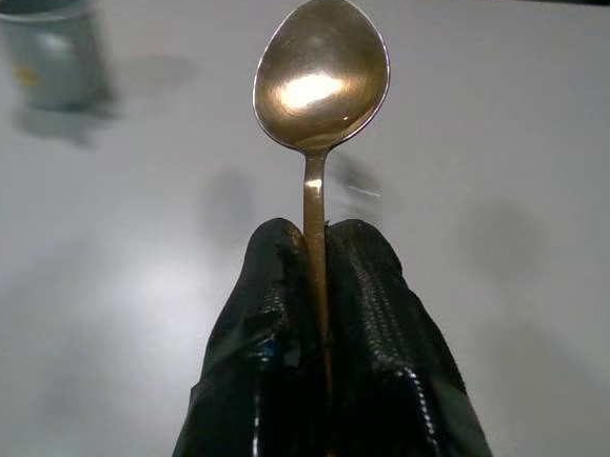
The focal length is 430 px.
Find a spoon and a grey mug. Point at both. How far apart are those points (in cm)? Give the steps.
Spoon: pixel (321, 77), depth ≈ 12.7 cm
Grey mug: pixel (45, 24), depth ≈ 31.3 cm
Difference across the image ≈ 20.6 cm
Depth difference = 31.3 - 12.7 = 18.6 cm
Straight-line distance = sqrt(difference across the image^2 + depth difference^2) = sqrt(20.6^2 + 18.6^2) = 27.8 cm
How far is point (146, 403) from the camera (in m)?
0.188
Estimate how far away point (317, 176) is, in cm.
11.8
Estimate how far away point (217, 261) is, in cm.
24.7
